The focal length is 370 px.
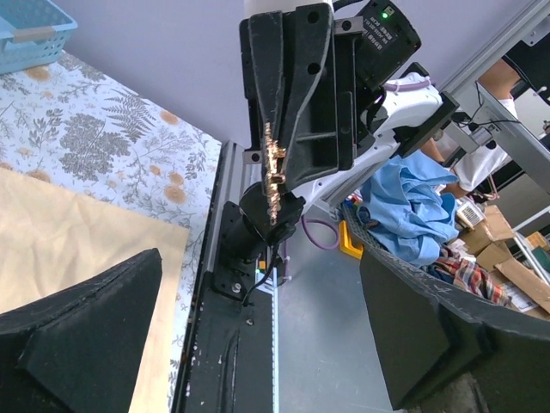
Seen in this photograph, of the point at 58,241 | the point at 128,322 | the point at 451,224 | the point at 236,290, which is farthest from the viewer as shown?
the point at 451,224

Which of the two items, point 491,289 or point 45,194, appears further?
point 491,289

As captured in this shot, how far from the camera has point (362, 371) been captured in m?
0.61

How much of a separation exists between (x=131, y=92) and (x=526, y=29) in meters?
0.76

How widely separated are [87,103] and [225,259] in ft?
1.19

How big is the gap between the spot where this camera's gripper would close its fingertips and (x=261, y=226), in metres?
0.37

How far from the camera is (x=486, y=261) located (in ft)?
9.84

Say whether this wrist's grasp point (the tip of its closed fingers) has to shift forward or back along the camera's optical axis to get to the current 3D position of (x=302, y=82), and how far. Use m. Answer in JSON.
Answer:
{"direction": "forward", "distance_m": 0.059}

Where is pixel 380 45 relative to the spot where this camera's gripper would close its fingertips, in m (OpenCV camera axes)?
(0.088, -0.146, 0.141)

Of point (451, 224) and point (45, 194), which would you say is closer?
point (45, 194)

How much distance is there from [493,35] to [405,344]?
806 millimetres

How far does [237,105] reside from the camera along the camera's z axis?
790 millimetres

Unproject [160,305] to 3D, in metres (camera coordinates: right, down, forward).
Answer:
(-0.145, 0.125, 0.459)

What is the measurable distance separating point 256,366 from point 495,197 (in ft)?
11.10

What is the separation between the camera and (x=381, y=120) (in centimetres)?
39.4

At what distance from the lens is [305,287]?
662mm

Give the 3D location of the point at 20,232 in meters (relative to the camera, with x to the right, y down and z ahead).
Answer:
(-0.291, 0.030, 0.410)

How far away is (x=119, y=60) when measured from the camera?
720 mm

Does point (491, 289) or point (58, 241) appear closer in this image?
point (58, 241)

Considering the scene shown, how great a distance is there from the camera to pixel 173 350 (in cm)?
43.4

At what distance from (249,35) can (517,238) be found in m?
3.99

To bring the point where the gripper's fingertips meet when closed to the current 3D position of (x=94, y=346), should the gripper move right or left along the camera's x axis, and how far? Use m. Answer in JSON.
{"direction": "left", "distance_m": 0.039}

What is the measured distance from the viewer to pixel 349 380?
0.58m

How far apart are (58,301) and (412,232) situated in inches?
33.98

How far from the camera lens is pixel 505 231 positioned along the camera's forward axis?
10.399ft

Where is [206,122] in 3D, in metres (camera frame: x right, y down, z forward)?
(-0.151, -0.184, 0.812)

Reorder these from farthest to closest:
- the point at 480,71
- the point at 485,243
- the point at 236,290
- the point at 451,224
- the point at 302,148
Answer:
the point at 485,243 → the point at 451,224 → the point at 480,71 → the point at 236,290 → the point at 302,148
